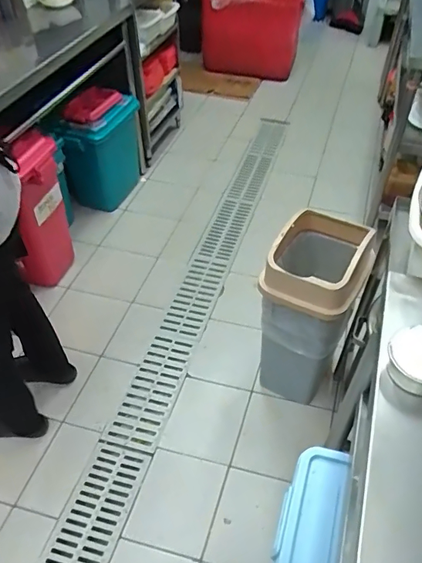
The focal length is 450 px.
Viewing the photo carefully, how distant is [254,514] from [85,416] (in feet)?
2.573

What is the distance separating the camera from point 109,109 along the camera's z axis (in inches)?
100.54

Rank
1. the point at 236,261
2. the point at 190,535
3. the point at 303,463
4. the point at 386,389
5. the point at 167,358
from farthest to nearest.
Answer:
the point at 236,261, the point at 167,358, the point at 190,535, the point at 303,463, the point at 386,389

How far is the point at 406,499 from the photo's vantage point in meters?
0.677

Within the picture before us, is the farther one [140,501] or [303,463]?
[140,501]

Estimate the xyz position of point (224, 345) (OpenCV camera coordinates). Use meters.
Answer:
(0.062, 0.297, 2.024)

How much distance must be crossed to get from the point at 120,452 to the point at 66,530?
0.320m

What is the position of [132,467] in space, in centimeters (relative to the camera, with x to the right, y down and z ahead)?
(-29.0, 69.1, 159.8)

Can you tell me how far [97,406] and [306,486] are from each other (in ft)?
3.478

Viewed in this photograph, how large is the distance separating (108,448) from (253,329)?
82.1 centimetres

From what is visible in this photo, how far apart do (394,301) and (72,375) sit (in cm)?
147.9

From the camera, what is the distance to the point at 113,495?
1529 millimetres

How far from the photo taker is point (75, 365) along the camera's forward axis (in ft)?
6.472

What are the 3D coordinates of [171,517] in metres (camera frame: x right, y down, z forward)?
(-0.136, 0.813, 1.454)

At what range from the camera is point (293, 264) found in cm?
159.0

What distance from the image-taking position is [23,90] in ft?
5.907

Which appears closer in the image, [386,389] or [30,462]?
[386,389]

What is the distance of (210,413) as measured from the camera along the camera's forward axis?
1768 millimetres

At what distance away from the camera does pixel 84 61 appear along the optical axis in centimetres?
225.7

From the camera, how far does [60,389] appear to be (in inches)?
74.61

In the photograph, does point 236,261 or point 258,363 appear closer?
point 258,363

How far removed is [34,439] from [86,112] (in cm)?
176.9

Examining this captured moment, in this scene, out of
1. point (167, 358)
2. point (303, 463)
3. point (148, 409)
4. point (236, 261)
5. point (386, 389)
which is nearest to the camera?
point (386, 389)
